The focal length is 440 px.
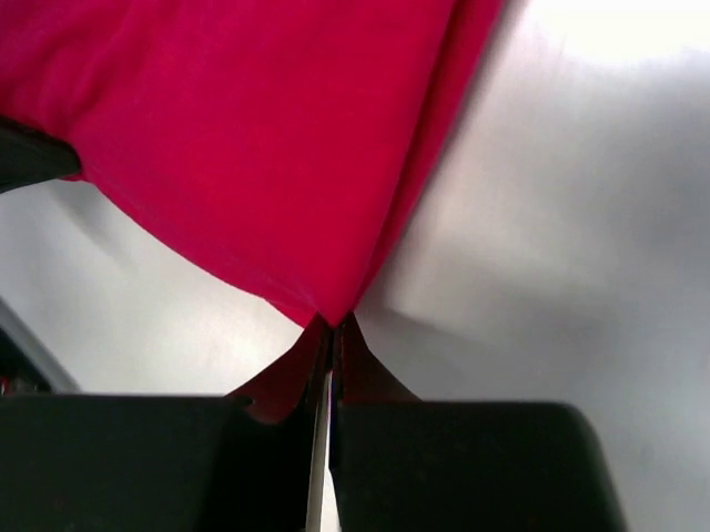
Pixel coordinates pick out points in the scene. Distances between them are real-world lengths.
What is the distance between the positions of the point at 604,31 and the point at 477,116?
0.03 meters

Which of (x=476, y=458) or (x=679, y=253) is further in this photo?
(x=679, y=253)

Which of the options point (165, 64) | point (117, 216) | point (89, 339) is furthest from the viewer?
point (89, 339)

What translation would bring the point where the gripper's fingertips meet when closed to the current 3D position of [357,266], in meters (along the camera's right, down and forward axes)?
(0.007, -0.019, -0.009)

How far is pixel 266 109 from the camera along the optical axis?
0.481 feet

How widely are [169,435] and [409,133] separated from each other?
10.7 cm

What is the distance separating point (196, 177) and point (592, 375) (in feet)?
0.50

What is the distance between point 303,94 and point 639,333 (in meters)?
0.12

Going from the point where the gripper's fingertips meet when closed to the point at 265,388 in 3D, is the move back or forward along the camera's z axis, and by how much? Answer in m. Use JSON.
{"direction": "back", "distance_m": 0.069}

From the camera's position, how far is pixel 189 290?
0.721 ft

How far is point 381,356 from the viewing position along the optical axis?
16.1 centimetres

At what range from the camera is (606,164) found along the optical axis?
0.10m

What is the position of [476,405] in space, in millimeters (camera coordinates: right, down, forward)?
(9, 10, 34)

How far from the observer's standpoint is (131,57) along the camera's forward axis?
17.5 cm

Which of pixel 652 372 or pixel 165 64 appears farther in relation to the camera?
pixel 165 64

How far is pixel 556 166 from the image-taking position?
0.357 ft

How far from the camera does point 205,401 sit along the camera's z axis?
3.4cm

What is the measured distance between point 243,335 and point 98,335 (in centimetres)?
16.4

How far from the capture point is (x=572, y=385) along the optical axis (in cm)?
12.3

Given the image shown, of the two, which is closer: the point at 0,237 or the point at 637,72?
the point at 637,72

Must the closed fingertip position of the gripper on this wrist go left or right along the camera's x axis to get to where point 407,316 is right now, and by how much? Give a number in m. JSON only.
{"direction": "right", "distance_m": 0.024}

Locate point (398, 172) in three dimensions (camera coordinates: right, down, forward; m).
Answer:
(0.013, -0.029, 0.127)

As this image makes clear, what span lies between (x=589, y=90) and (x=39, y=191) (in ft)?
1.07

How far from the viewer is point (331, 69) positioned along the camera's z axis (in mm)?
128

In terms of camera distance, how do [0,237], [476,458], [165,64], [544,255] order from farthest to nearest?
[0,237]
[165,64]
[544,255]
[476,458]

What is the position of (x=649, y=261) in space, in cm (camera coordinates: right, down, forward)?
(7.1, -0.3, 10.4)

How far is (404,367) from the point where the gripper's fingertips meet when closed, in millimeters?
30
